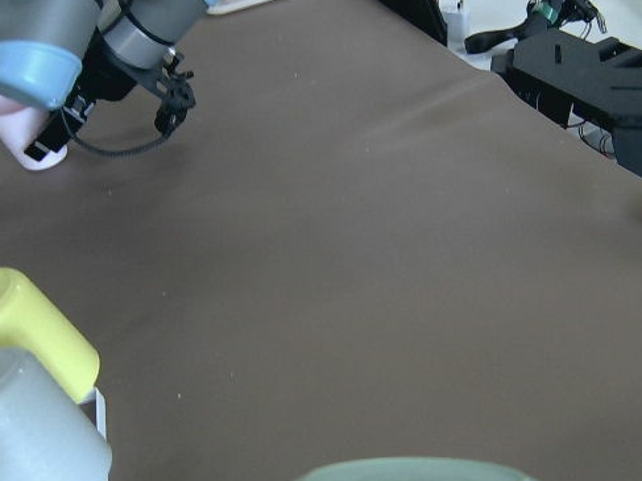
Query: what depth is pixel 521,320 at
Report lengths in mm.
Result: 502 millimeters.
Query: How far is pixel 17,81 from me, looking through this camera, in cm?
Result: 54.7 centimeters.
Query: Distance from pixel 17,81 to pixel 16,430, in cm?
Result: 34.7 centimeters.
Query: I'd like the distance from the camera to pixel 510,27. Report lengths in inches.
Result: 44.0 inches.
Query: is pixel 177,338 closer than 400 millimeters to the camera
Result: No.
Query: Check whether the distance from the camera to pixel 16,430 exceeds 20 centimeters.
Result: Yes.
